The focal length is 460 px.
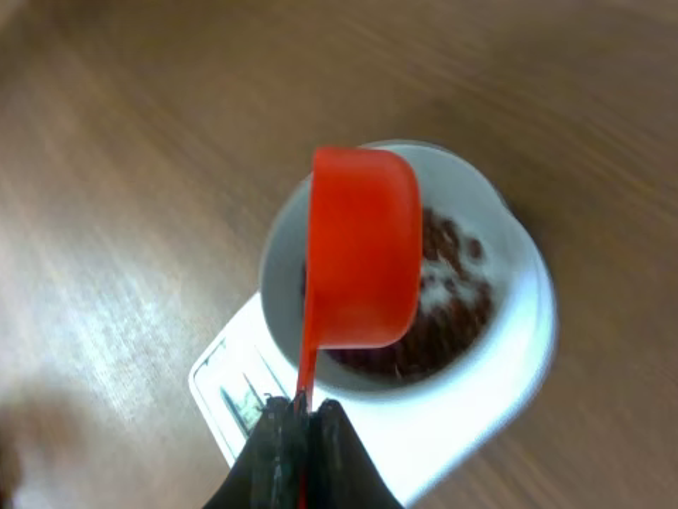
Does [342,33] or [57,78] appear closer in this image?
[342,33]

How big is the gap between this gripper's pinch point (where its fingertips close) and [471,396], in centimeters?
14.8

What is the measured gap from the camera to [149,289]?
1.252 ft

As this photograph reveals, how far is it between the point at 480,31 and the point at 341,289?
284mm

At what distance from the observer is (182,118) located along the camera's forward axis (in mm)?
438

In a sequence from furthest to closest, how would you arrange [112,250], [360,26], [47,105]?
[47,105] → [112,250] → [360,26]

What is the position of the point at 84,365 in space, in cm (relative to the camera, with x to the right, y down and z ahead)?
(-22.2, 9.7, 38.6)

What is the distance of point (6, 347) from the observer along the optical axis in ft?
1.449

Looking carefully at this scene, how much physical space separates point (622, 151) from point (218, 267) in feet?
0.913

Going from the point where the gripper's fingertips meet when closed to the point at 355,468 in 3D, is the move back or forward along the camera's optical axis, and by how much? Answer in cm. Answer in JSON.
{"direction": "back", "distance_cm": 2.8}

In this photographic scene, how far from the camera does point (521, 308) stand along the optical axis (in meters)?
0.219

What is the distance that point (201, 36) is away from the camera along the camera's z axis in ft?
1.538

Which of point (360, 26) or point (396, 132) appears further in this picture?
point (360, 26)

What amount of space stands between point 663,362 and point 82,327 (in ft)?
1.397

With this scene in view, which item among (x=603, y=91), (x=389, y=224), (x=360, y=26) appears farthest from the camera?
(x=360, y=26)

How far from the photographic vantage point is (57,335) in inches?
16.27

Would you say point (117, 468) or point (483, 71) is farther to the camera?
point (117, 468)

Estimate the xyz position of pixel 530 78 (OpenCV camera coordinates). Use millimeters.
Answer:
(122, -113, 300)

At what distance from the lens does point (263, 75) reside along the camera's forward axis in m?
0.407

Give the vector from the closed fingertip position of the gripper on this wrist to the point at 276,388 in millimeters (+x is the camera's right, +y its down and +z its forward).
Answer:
(-33, 47, 184)

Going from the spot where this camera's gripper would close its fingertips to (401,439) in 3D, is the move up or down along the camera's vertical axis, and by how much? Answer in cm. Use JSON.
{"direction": "down", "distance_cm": 5.9}

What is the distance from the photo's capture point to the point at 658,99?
0.867ft

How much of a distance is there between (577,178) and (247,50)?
1.024 ft

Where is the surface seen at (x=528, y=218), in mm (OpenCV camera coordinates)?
(110, -21, 272)

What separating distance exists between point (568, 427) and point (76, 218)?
0.464m

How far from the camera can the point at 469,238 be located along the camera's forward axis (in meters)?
0.235

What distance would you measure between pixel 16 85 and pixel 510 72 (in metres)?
0.666
